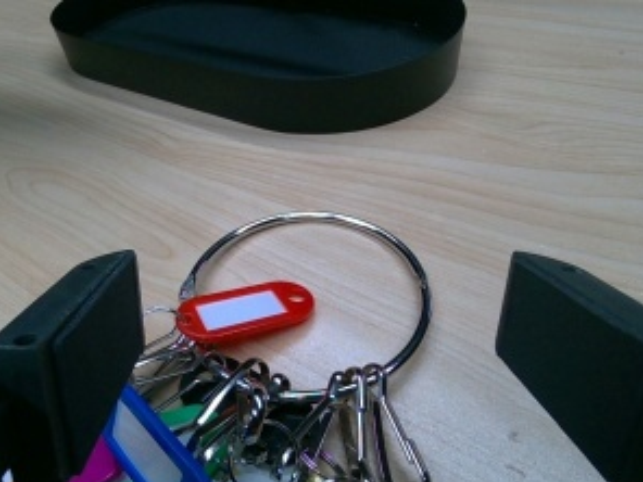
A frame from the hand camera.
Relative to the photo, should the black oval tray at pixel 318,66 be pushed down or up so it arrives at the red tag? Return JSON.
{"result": "down"}

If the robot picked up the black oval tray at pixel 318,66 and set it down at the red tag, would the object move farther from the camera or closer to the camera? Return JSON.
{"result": "closer"}

